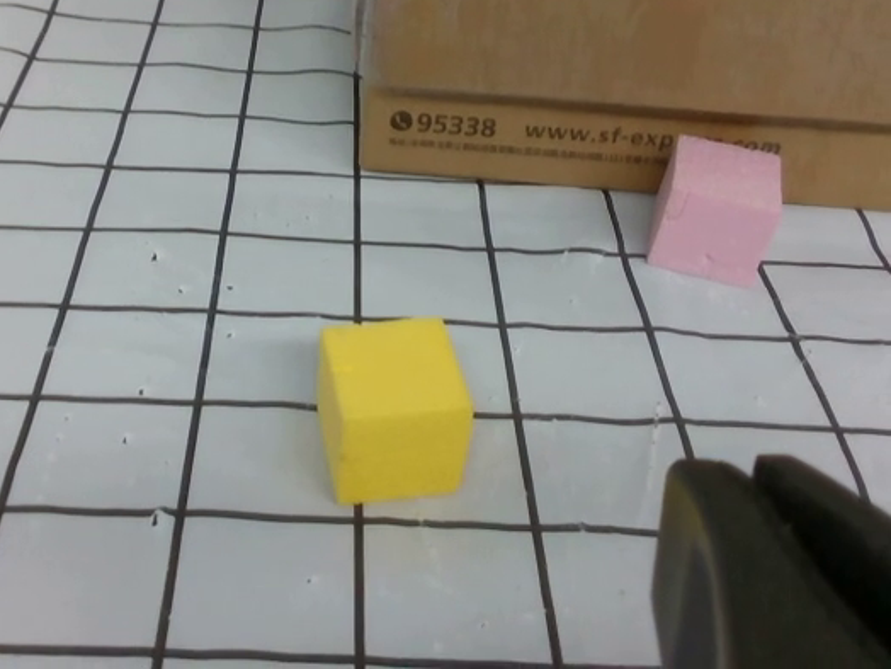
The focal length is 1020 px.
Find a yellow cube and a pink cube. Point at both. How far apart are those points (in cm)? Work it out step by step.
Yellow cube: at (393, 407), depth ≈ 27.9 cm
Pink cube: at (716, 208), depth ≈ 36.3 cm
Difference in the image plane ≈ 13.2 cm
Depth difference = 36.3 − 27.9 = 8.4 cm
Straight-line distance = √(difference in the image plane² + depth difference²) = √(13.2² + 8.4²) = 15.6 cm
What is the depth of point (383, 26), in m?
0.371
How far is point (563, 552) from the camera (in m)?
0.290
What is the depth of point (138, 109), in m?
0.459
